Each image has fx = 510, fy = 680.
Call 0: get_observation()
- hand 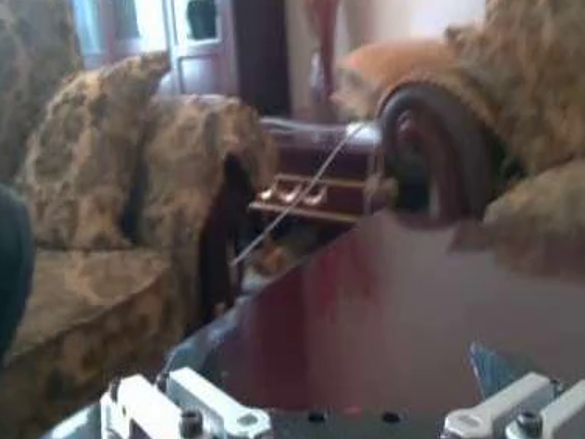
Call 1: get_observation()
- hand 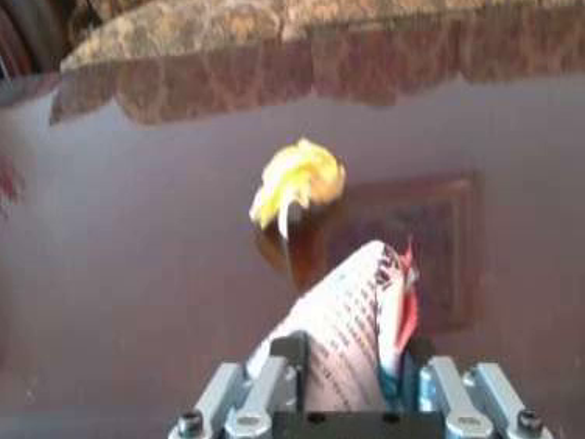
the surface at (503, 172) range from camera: 40.4 centimeters
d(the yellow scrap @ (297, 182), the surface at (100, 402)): 16.2 centimeters
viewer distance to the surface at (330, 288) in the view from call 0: 72.0 centimeters
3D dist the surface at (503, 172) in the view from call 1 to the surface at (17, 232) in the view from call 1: 41.0 centimeters
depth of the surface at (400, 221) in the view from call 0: 94.5 centimeters
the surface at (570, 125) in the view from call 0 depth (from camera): 141.1 centimeters
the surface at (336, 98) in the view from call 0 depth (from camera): 217.0 centimeters
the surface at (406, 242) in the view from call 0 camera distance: 86.2 centimeters
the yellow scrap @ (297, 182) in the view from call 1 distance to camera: 35.9 centimeters
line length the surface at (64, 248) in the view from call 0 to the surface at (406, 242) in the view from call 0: 77.8 centimeters
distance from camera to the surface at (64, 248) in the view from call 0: 117.4 centimeters
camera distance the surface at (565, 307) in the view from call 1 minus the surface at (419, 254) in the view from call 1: -5.6 centimeters
